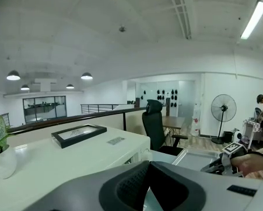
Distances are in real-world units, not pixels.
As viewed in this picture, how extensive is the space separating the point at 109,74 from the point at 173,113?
158.40 inches

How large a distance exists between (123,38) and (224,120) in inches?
173.37

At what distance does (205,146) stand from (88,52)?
5.569 metres

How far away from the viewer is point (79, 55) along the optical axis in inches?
147.61

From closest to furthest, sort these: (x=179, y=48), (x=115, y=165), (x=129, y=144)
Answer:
1. (x=115, y=165)
2. (x=129, y=144)
3. (x=179, y=48)

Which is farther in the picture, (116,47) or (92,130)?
(116,47)

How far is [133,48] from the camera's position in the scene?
138.13 inches

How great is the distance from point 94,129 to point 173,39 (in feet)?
12.079

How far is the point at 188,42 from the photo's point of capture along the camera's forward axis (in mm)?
2307

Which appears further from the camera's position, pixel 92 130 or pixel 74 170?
pixel 92 130

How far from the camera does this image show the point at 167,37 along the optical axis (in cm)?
269.3

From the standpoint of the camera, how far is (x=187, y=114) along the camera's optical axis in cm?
404.3

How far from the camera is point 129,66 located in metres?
3.720

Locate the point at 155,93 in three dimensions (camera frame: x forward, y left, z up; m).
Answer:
(5.174, -1.455, 0.728)

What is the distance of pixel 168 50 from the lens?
107.03 inches

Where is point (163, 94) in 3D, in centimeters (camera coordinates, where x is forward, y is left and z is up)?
(488.4, -183.4, 67.7)

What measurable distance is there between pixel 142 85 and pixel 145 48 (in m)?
2.692

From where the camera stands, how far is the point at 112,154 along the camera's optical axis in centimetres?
16.7

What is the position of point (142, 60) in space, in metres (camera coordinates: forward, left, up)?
(3.336, -0.388, 1.784)

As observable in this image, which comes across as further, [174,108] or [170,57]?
[174,108]

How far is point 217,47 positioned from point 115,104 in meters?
4.963

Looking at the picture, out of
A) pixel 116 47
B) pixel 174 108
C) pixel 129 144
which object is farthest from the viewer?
pixel 174 108

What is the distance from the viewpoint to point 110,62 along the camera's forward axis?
170.07 inches
